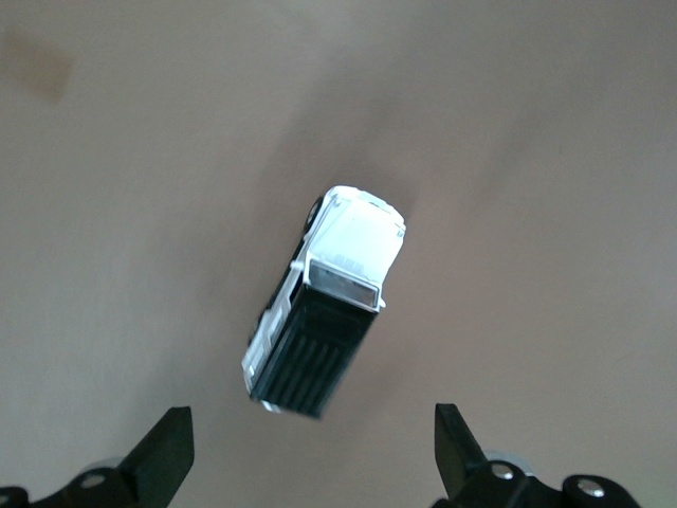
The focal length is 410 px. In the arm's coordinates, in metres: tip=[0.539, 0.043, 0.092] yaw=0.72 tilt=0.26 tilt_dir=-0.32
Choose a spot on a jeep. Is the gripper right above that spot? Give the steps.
Jeep: pixel (323, 307)
Where the gripper would land: (308, 347)
Gap right in the picture ≈ 0.008 m
Gap up in the picture ≈ 0.022 m
Picture right, in the arm's axes = (cos(yaw), sin(yaw)) = (cos(0.72), sin(0.72)) = (0.752, 0.659)
Picture up, in the arm's axes = (-sin(yaw), cos(yaw)) = (-0.659, 0.752)
Move = gap right * picture right + gap up * picture up = 0.008 * (0.752, 0.659) + 0.022 * (-0.659, 0.752) = (-0.008, 0.022) m
New position = tip + move = (0.539, 0.043) + (-0.008, 0.022) = (0.531, 0.065) m
Distance to move = sqrt((-0.008)^2 + 0.022^2) = 0.023 m
Lined up (within 0.02 m)? 0.023 >= 0.02, so no
